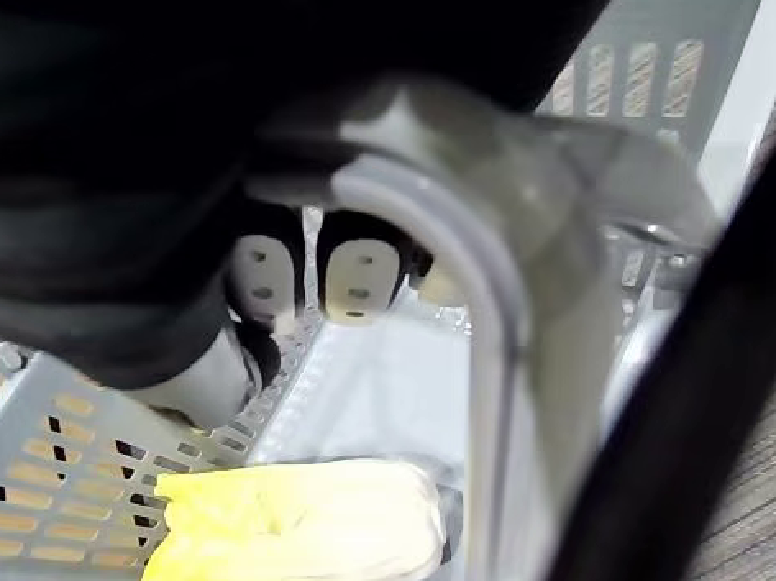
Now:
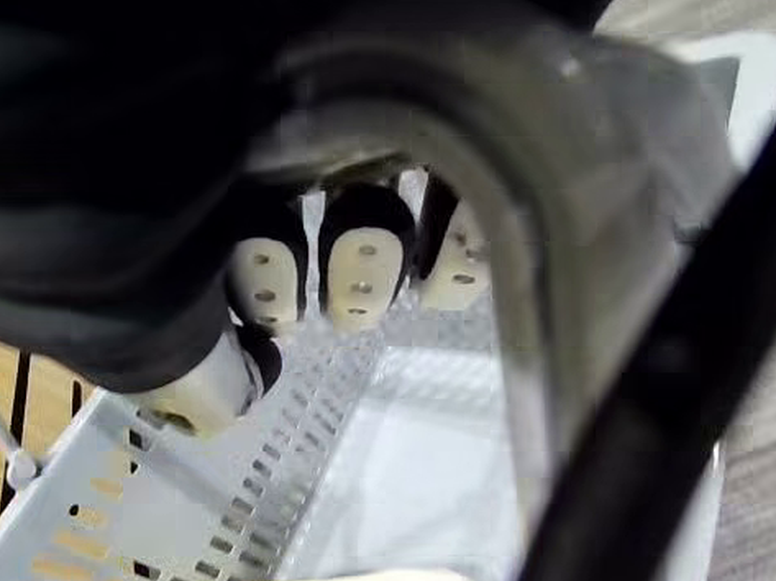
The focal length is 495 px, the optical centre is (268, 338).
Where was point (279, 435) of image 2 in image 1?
hidden
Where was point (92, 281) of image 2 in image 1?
on the gripper
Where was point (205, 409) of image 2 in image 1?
on the gripper
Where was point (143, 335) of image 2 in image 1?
on the gripper
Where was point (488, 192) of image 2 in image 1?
on the gripper
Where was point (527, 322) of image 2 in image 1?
moved
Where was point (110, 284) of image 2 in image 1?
on the gripper
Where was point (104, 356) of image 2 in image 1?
on the gripper
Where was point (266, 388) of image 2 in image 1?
on the gripper
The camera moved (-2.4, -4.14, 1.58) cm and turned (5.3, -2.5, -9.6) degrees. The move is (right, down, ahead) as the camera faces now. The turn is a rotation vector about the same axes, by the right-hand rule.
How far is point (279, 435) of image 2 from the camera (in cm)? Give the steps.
Match in image 1: hidden, so can't triangulate
Estimated depth ≈ 35.2 cm
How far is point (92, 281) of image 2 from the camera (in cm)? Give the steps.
Match in image 1: it moves with the camera, so can't triangulate
Estimated depth ≈ 6.4 cm
